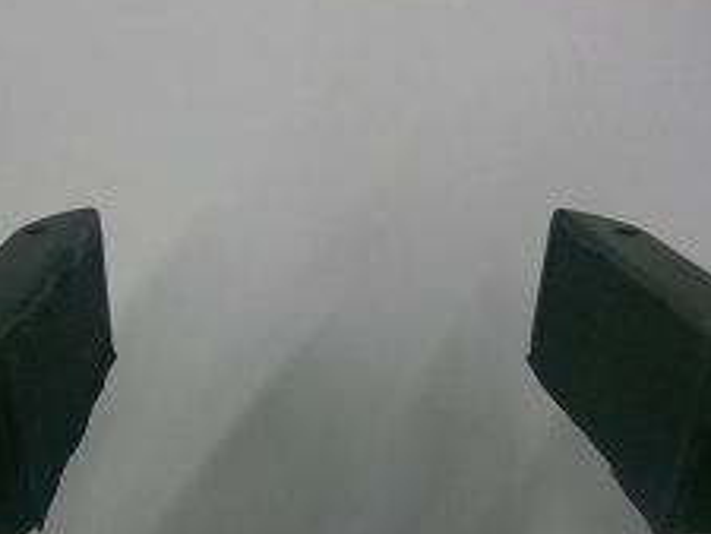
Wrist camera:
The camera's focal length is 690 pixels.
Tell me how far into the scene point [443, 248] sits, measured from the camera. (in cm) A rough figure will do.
14 cm

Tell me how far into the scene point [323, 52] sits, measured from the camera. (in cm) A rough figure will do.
17 cm

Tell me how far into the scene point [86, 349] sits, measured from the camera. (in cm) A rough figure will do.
9 cm

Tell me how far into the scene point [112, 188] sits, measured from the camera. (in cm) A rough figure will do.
15 cm

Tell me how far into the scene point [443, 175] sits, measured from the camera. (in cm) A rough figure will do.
15 cm

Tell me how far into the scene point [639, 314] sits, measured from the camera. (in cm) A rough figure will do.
8 cm

